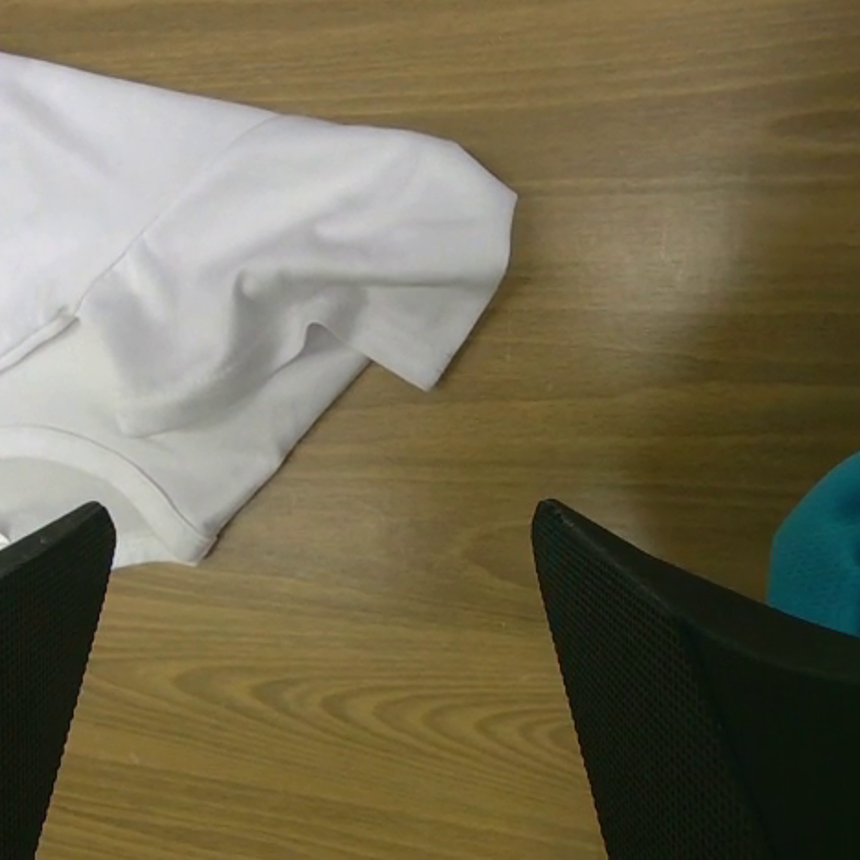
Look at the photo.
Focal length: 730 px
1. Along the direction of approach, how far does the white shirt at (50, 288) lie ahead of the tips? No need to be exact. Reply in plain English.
About 0.14 m along the axis.
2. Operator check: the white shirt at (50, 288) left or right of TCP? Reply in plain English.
Hmm, left.
